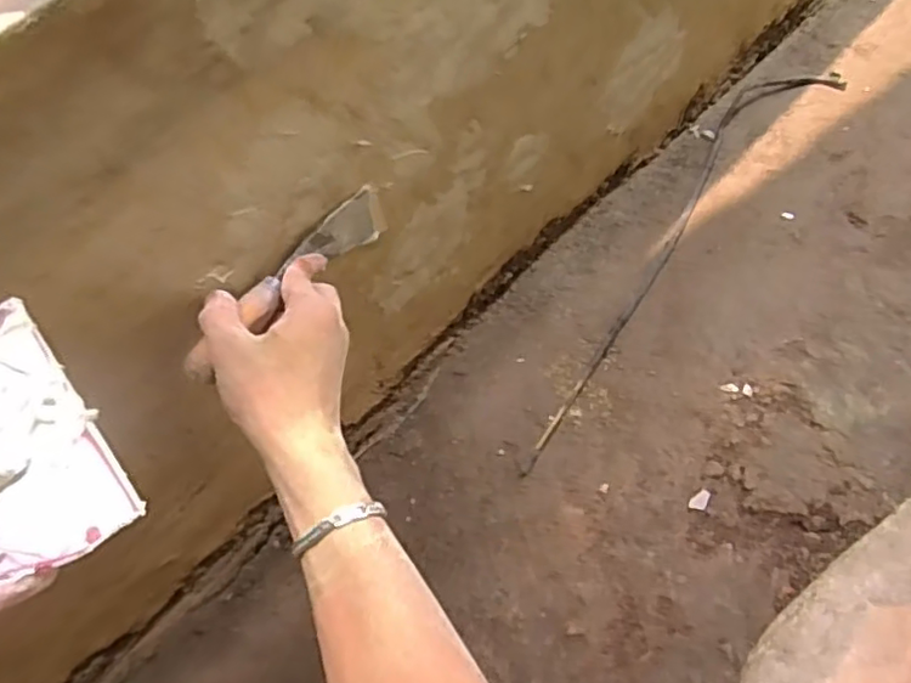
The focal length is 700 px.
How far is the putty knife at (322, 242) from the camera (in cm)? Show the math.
Edges: (184, 370), (380, 203)
Physical size parallel to the image plane ≈ 17.5 cm
Apparent size = sqrt((380 - 184)^2 + (370 - 203)^2) = 257 px
Distance = focal length * physical size / apparent size = 700 * 17.5 / 257 = 47.7 cm
